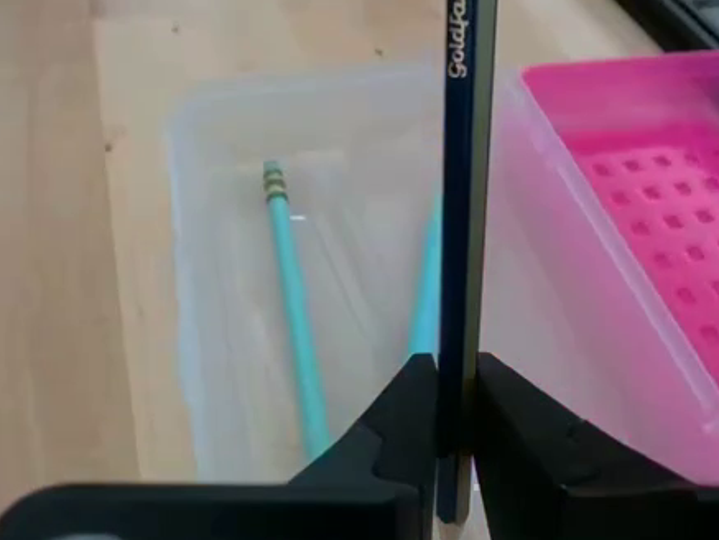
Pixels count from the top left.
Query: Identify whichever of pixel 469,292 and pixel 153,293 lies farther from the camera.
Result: pixel 153,293
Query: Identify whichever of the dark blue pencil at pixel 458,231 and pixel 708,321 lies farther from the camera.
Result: pixel 708,321
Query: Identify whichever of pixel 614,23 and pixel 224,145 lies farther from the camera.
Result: pixel 614,23
